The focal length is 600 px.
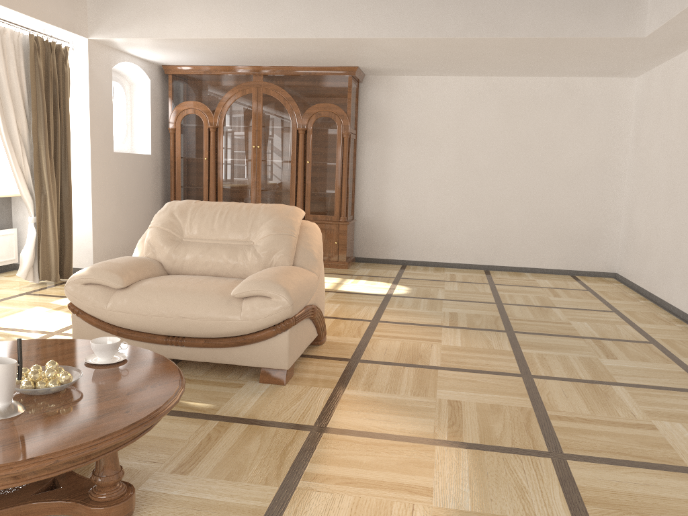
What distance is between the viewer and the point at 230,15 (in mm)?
5444

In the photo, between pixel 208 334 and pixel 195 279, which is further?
pixel 195 279

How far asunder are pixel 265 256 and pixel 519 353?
175 cm

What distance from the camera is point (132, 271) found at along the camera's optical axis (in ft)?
11.0

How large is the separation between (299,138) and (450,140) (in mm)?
1822

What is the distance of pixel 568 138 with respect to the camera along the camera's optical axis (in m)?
6.95

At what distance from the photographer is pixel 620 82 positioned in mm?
6773

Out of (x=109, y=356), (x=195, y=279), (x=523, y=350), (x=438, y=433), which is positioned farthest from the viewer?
(x=523, y=350)

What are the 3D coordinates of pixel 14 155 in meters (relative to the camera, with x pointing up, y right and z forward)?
(0.87, -2.81, 5.09)

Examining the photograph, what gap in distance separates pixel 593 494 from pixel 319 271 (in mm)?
2038

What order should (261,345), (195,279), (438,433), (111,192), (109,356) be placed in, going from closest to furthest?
(109,356)
(438,433)
(261,345)
(195,279)
(111,192)

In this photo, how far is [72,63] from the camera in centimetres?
577

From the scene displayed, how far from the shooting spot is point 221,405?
2.83 meters

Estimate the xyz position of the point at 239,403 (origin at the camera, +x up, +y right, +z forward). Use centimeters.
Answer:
(-70, -50, 286)

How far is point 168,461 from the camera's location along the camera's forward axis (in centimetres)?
227

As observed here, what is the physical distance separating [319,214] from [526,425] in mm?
4623

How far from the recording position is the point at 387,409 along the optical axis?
9.35 feet

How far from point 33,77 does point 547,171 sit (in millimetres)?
5463

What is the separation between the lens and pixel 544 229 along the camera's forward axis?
281 inches

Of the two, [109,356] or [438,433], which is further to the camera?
[438,433]

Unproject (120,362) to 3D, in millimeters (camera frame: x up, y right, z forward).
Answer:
(-385, -823, 2194)

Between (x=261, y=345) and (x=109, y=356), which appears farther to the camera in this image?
(x=261, y=345)

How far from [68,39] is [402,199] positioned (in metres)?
3.99
